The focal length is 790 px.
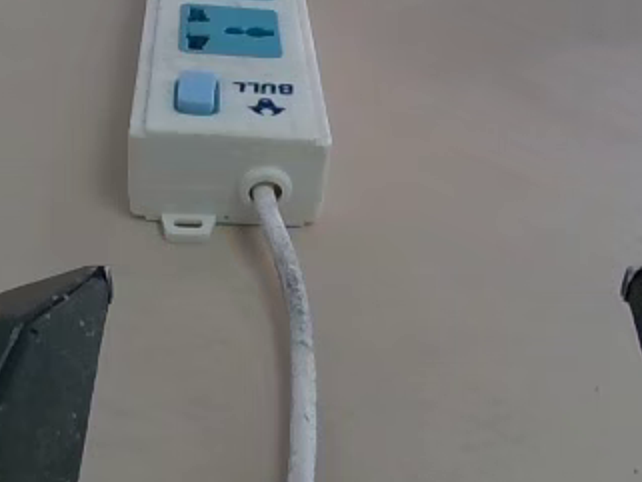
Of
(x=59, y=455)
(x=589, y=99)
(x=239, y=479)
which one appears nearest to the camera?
(x=59, y=455)

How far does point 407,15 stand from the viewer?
0.365 metres

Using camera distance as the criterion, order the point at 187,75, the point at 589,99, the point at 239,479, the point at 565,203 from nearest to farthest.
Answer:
the point at 239,479
the point at 187,75
the point at 565,203
the point at 589,99

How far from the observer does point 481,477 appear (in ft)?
0.626

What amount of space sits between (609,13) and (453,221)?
198 mm

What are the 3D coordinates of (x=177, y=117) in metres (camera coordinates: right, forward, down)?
(-0.039, 0.212, -0.034)

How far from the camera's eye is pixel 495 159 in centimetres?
29.2

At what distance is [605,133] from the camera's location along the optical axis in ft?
1.035

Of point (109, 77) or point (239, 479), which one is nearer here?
point (239, 479)

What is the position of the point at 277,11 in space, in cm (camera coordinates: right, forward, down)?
(-1.5, 26.3, -7.7)

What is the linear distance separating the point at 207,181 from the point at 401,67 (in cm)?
13.8

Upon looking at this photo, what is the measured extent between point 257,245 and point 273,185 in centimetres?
2.1

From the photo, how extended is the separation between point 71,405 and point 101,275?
0.020 meters

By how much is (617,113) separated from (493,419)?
0.176m

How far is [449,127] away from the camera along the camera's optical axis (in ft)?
0.992

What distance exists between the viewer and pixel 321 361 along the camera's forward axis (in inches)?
8.15

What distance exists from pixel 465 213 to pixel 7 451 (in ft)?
0.703

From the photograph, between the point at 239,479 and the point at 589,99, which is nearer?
the point at 239,479

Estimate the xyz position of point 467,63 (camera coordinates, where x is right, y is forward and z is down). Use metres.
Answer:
(0.062, 0.340, -0.076)

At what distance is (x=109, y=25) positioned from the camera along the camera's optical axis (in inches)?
12.63

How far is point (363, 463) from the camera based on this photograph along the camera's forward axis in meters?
0.188

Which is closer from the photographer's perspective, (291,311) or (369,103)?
(291,311)

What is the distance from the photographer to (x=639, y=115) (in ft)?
1.080
